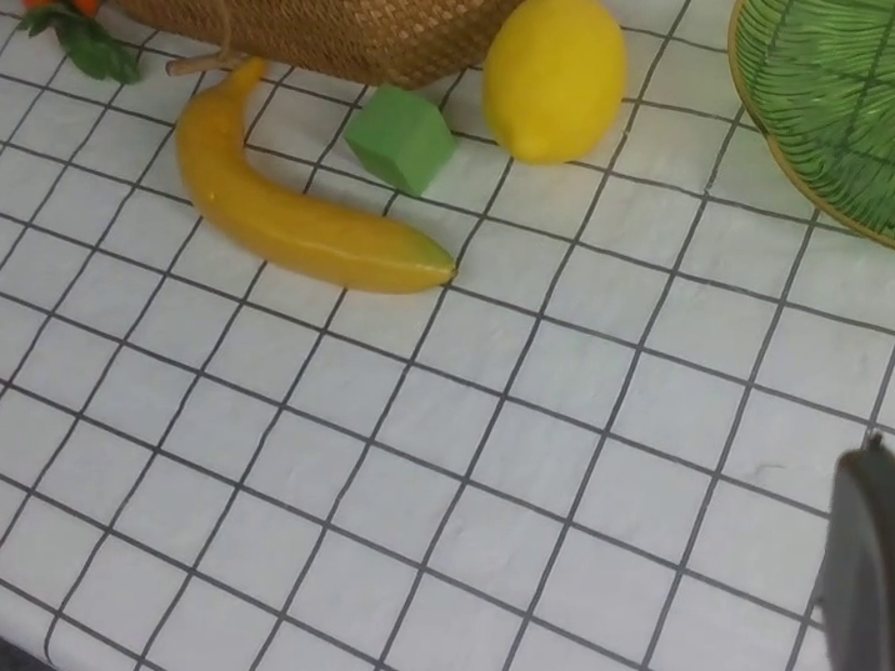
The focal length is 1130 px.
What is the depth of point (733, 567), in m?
0.438
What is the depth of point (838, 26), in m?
0.542
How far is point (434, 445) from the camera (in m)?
0.496
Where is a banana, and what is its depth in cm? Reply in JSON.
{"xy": [346, 248], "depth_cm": 52.5}
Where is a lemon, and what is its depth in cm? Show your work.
Position in the image: (558, 54)
Opposite edges: (484, 76), (625, 76)
Size in pixels = 625 - 484 = 141 px
Real size ≈ 6.6 cm
Depth = focal length · real size / size in pixels = 1130 · 6.6 / 141 = 52.9 cm
